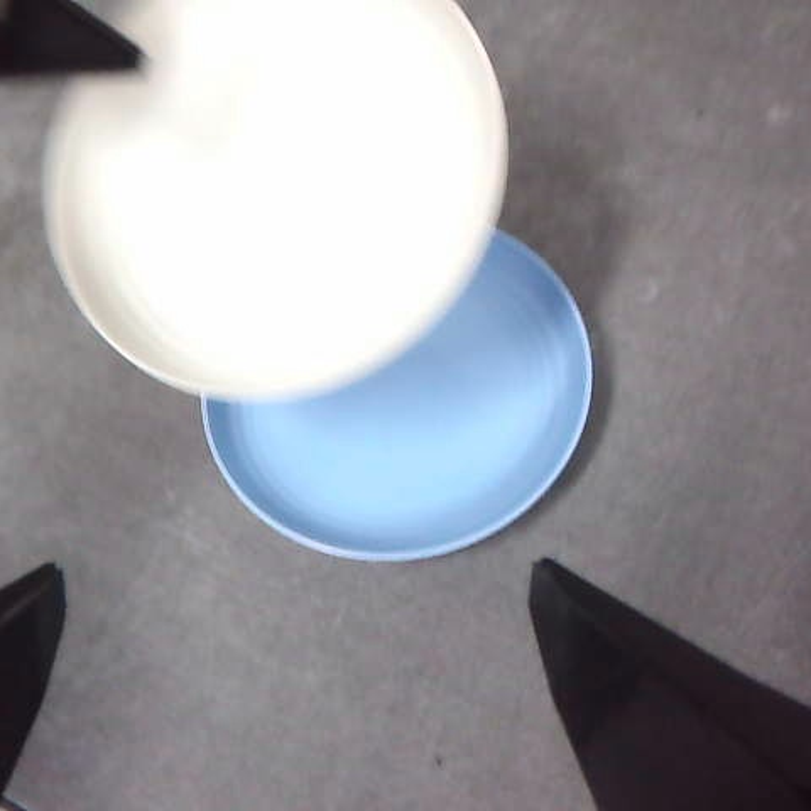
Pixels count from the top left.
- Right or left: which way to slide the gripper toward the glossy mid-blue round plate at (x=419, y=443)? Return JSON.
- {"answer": "right"}
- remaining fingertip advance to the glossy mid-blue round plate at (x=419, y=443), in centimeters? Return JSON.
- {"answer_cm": 25.7}
